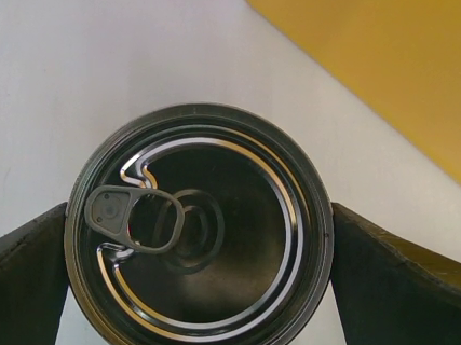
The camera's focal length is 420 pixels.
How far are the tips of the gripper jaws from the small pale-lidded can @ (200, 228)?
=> It measures 0.6 in.
